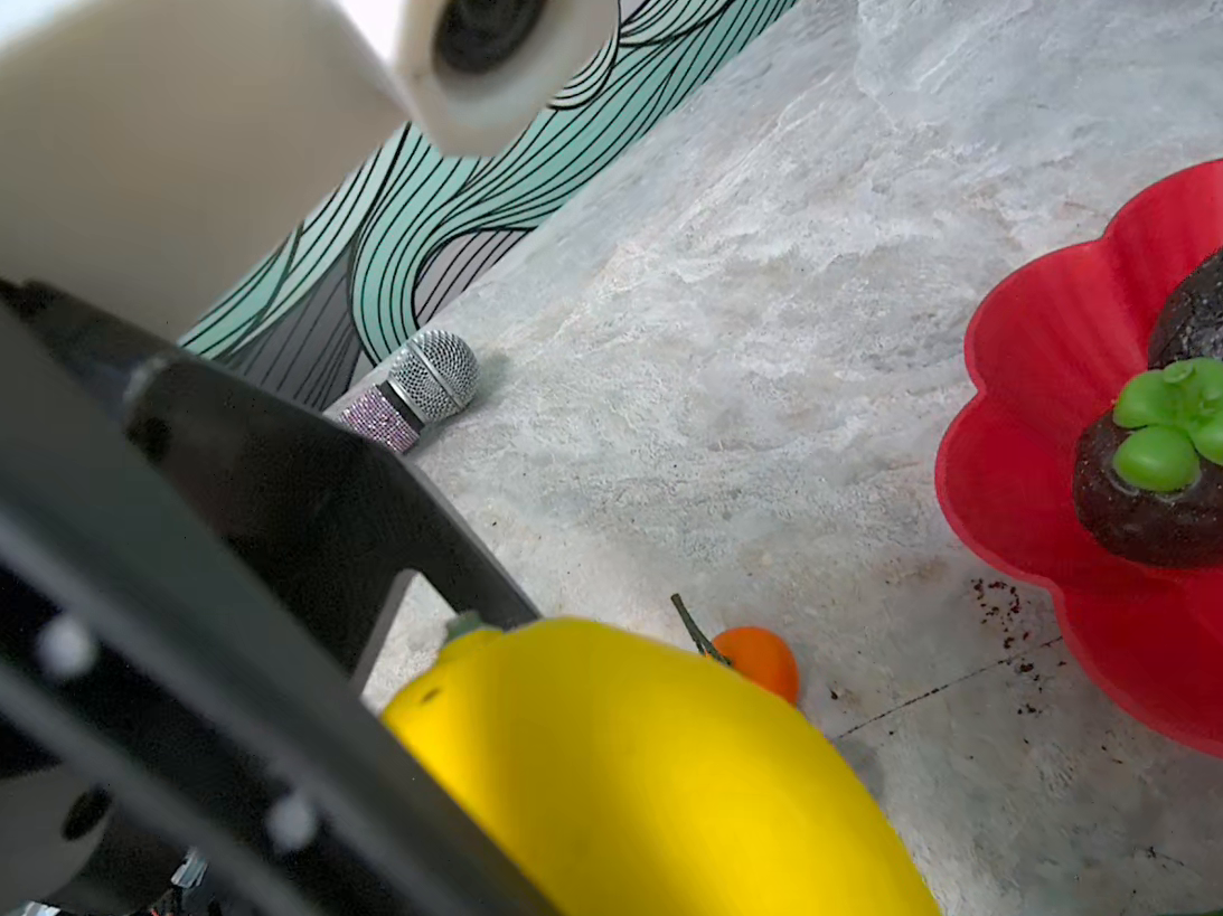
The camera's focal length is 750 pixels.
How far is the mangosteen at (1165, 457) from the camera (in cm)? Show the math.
Actual size ≈ 6.2 cm
Edges: (1130, 381), (1215, 563)
Size in the image = √((1215 − 1130)² + (563 − 381)²) = 201 px
Distance from the camera = focal length × actual size ÷ size in the image = 750 × 6.2 ÷ 201 = 23.1 cm
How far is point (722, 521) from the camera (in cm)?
36.9
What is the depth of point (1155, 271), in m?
0.311
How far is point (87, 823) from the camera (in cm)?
10.1
